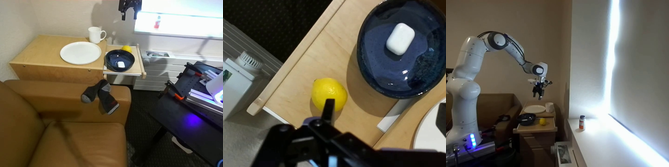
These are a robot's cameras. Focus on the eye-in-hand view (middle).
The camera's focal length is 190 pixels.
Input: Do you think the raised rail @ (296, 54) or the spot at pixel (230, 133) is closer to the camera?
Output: The closer one is the raised rail @ (296, 54).
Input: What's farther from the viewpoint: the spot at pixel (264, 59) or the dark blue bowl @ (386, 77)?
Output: The spot at pixel (264, 59) is further.
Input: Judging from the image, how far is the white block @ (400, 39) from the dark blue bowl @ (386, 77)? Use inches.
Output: It's about 3.2 inches.
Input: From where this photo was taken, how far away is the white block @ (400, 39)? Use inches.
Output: Depth: 14.1 inches.
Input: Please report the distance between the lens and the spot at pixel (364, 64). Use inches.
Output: It's 14.0 inches away.
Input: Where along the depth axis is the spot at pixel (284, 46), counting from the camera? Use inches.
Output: Its depth is about 42.1 inches.
